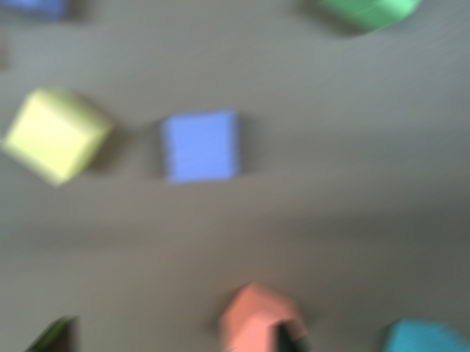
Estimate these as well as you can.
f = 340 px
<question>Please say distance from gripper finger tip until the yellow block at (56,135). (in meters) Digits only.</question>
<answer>0.224</answer>
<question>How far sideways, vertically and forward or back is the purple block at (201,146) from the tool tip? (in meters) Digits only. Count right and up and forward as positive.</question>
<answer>0.016, 0.109, 0.149</answer>
